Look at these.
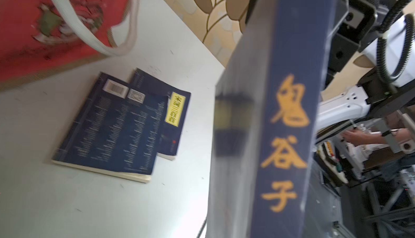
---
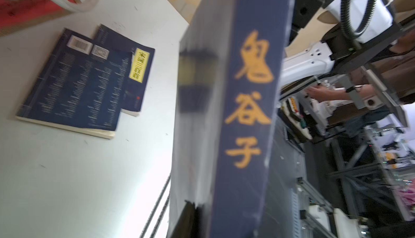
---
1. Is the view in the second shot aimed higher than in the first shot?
no
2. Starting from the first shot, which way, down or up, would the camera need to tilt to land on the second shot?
down
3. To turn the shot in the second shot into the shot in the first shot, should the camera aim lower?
no
